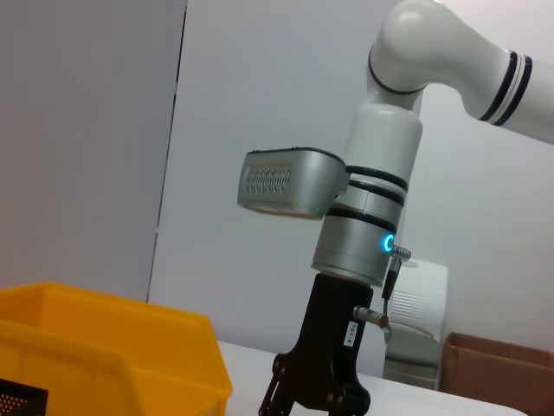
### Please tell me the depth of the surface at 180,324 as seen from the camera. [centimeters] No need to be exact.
49 centimeters

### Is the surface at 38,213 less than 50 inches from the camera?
yes

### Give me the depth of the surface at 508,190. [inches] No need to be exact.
115 inches

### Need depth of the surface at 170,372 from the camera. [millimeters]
493 millimeters

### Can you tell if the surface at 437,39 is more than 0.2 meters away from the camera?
yes

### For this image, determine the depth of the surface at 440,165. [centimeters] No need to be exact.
298 centimeters

